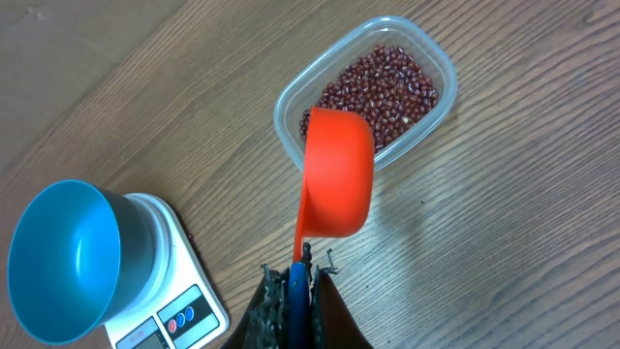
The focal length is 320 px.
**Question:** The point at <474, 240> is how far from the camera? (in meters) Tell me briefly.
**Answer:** Measured from the camera, the point at <474, 240> is 0.298 m away.

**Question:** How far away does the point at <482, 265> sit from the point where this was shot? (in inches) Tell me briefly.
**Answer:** The depth of the point at <482, 265> is 11.5 in.

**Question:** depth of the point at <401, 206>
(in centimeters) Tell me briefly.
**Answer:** Seen from the camera, the point at <401, 206> lies at a depth of 32.4 cm.

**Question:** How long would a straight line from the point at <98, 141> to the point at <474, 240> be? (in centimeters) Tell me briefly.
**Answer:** Measured point to point, the point at <98, 141> and the point at <474, 240> are 53.0 cm apart.

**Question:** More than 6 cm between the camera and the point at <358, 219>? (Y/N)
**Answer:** Y

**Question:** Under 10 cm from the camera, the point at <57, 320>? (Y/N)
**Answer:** N

